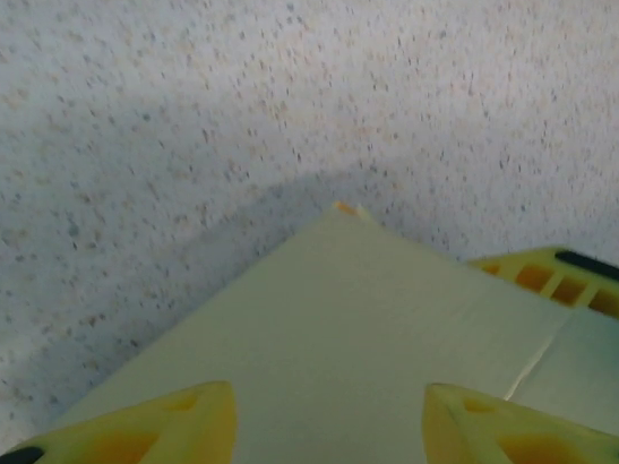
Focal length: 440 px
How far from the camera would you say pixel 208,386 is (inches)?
3.3 in

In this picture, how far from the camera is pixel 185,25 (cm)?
23.1 cm

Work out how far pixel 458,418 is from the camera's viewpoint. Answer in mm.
71 mm

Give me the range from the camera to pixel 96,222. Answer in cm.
19.4 cm

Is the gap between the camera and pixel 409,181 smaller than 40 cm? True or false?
True

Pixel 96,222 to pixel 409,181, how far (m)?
0.166 m

